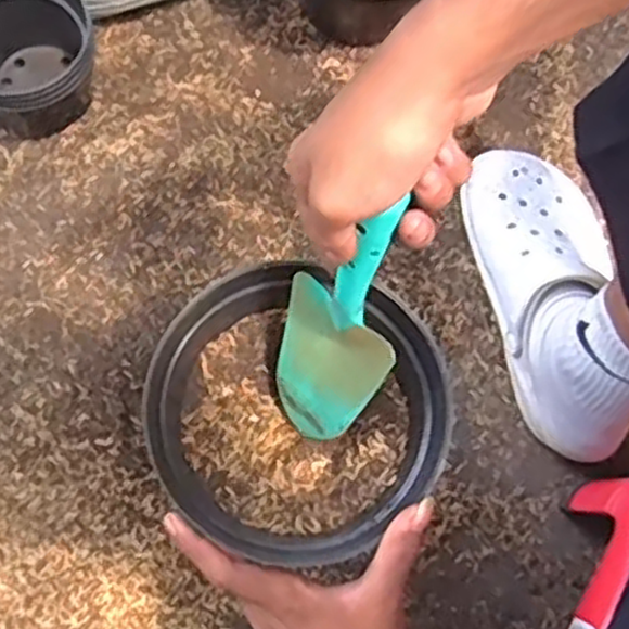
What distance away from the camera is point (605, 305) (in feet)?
1.952

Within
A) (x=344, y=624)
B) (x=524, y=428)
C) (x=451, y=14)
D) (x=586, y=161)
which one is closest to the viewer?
(x=451, y=14)

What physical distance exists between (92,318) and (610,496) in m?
0.426

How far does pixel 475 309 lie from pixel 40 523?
417mm

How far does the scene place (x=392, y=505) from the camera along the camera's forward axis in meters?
0.499

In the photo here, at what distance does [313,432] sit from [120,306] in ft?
0.629

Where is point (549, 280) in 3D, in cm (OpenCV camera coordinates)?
(18.8, -2.9, 66.9)

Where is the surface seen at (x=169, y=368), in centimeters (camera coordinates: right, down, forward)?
(-8.8, 3.2, 49.7)

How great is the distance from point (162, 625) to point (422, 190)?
472 millimetres

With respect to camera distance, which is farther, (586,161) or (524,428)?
(524,428)

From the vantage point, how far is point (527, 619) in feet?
2.305

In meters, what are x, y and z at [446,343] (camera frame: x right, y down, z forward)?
(0.117, 0.024, 0.742)

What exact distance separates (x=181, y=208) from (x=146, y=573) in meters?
0.299

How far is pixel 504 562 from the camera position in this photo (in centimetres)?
71.1

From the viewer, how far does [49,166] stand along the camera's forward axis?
695mm

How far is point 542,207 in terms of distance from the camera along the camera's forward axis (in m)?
0.721

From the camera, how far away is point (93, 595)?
674mm

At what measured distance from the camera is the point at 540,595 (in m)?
0.707

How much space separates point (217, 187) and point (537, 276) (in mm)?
277

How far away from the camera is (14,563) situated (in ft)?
2.231

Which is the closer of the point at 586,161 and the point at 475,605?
the point at 586,161

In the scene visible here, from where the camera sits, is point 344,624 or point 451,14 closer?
point 451,14

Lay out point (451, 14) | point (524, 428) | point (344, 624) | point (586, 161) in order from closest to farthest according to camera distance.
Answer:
point (451, 14) < point (344, 624) < point (586, 161) < point (524, 428)
